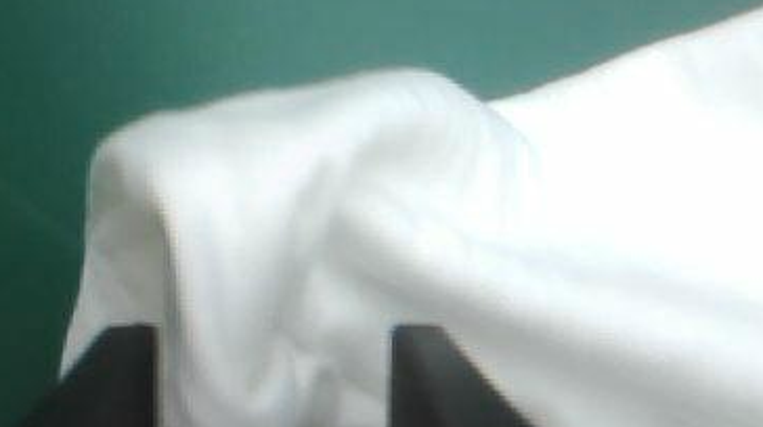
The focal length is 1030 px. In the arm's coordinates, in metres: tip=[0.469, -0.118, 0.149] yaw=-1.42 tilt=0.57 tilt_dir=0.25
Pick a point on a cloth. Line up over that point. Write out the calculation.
Cloth: at (682, 245)
Spot straight below the gripper: (301, 382)
Error right in the picture ≈ 0.064 m
Error up in the picture ≈ 0.020 m
Picture right, in the arm's axes = (cos(yaw), sin(yaw)) = (cos(-1.42), sin(-1.42)) = (0.150, -0.989)
Picture up, in the arm's axes = (-sin(yaw), cos(yaw)) = (0.989, 0.150)
Move = error right · picture right + error up · picture up = 0.064 · (0.150, -0.989) + 0.020 · (0.989, 0.150) = (0.029, -0.060) m
Goal = tip + move = (0.469, -0.118) + (0.029, -0.060) = (0.498, -0.178) m
Distance to move = √(0.029² + (-0.060)²) = 0.067 m
Lined up already (within 0.02 m)? 0.067 ≥ 0.02, so no
